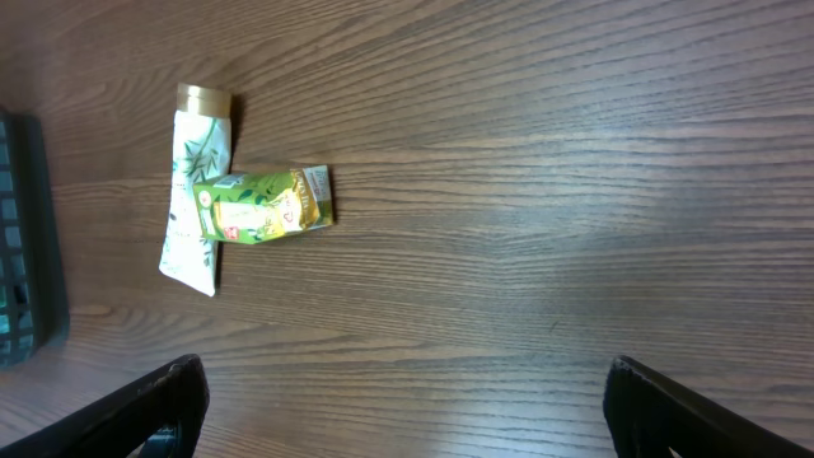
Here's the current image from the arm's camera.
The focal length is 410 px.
Along the tool axis, the green tea packet at 258,209 sits beyond the tool tip by 0.256 metres.
In this image, the green tea packet at 258,209 sits on the gripper's left.
